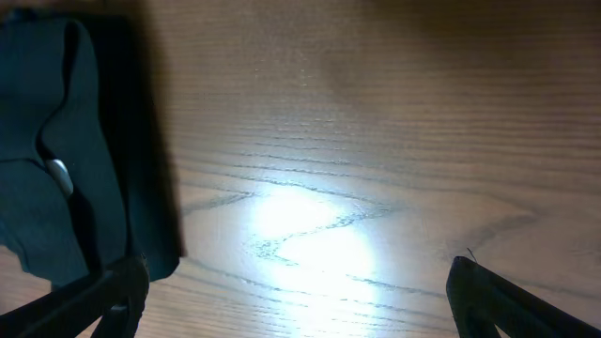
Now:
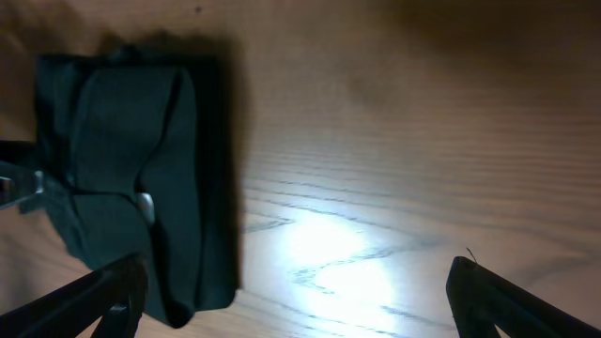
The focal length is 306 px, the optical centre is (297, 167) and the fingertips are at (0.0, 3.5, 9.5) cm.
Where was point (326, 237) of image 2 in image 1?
[287, 209]
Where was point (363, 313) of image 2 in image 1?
[330, 282]
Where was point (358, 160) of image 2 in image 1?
[317, 129]
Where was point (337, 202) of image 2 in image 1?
[298, 172]
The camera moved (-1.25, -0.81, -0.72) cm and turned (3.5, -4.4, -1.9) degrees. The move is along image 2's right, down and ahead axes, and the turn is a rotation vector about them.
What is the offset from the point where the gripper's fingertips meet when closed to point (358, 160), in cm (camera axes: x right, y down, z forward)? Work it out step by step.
In image 1: (317, 129)
Lens distortion: small
Without the rotation = (317, 129) rotated by (-3.5, 4.4, 1.9) degrees = (342, 149)
Shift in x = 342 - 358 = -16 px
Pixels from centre = 342 - 297 = 45 px
Depth = (focal length · move right - pixels from centre · move ahead) / shift = (306 · (-1.25) - 45 · (-0.72)) / (-16) = (-382.5 - (-32.4)) / (-16) = -350.1 / (-16) = 21.9 cm
Right of the camera = (x - centre x) · depth / focal length = (358 - 297) · 21.9 / 306 = 4.4 cm
Down from the camera = (y - centre y) · depth / focal length = (160 - 167) · 21.9 / 306 = -0.5 cm
From the fingertips = (right, down, depth) - fingertips = (4.4, -0.5, 21.9) - (0.0, 3.5, 9.5) = (4.4, -4.0, 12.4) cm
Between the fingers? no
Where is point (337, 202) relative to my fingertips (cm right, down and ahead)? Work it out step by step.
In image 1: (298, 172)
Lens distortion: small
Without the rotation = (298, 172) rotated by (-3.5, 4.4, 1.9) degrees = (321, 191)
Shift in x = 321 - 337 = -16 px
Pixels from centre = 321 - 297 = 24 px
Depth = (focal length · move right - pixels from centre · move ahead) / shift = (306 · (-1.25) - 24 · (-0.72)) / (-16) = (-382.5 - (-17.28)) / (-16) = -365.22 / (-16) = 22.8 cm
Right of the camera = (x - centre x) · depth / focal length = (337 - 297) · 22.8 / 306 = 3.0 cm
Down from the camera = (y - centre y) · depth / focal length = (202 - 167) · 22.8 / 306 = 2.6 cm
From the fingertips = (right, down, depth) - fingertips = (3.0, 2.6, 22.8) - (0.0, 3.5, 9.5) = (3.0, -0.9, 13.3) cm
Between the fingers? no
